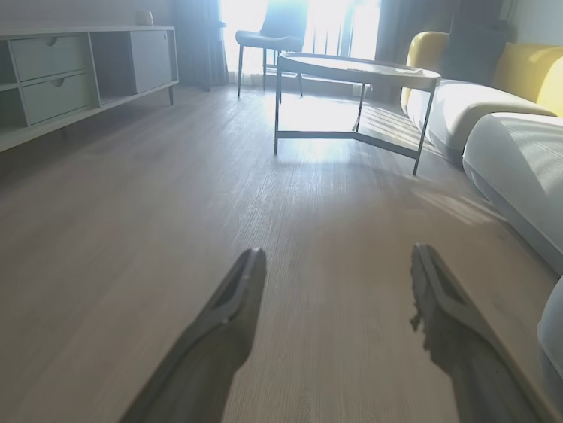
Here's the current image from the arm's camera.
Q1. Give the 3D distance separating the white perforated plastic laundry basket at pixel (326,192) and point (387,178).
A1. no white perforated plastic laundry basket visible

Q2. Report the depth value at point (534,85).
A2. about 1.93 m

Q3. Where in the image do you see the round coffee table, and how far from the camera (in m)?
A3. (356,71), 1.52 m

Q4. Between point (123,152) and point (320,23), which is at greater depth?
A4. point (320,23)

